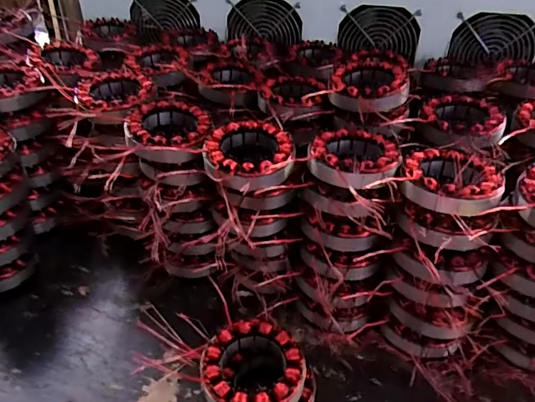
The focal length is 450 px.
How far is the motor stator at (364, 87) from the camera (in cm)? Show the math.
Endpoints: (329, 86), (409, 86)
Physical span ~ 9.0 cm
Span in the image = 409 - 329 = 80 px
Distance from the camera = focal length * physical span / span in the image = 450 * 9.0 / 80 = 50.6 cm
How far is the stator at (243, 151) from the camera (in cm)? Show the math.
Endpoints: (202, 155), (294, 155)
Physical span ~ 9.0 cm
Span in the image = 294 - 202 = 92 px
Distance from the camera = focal length * physical span / span in the image = 450 * 9.0 / 92 = 44.0 cm
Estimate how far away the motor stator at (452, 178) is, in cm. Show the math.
Endpoints: (402, 168), (505, 186)
Physical span ~ 9.4 cm
Span in the image = sqrt((505 - 402)**2 + (186 - 168)**2) = 105 px
Distance from the camera = focal length * physical span / span in the image = 450 * 9.4 / 105 = 40.3 cm
